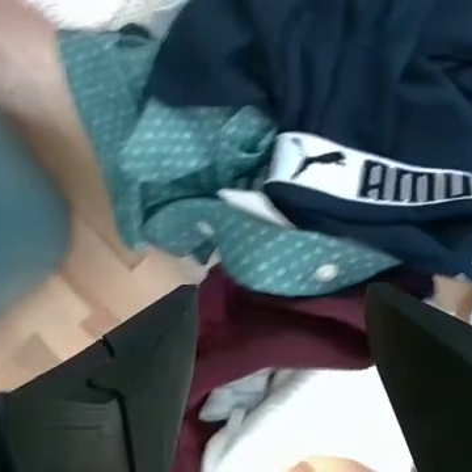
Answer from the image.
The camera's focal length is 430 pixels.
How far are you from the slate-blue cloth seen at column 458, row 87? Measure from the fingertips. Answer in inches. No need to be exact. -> 8
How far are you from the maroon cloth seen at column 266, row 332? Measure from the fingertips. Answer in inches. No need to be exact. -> 5
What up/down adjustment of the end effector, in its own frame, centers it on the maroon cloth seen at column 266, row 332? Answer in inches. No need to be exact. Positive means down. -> 3
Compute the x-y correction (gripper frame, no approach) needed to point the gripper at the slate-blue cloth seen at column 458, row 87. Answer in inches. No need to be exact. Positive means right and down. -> [4, -2]
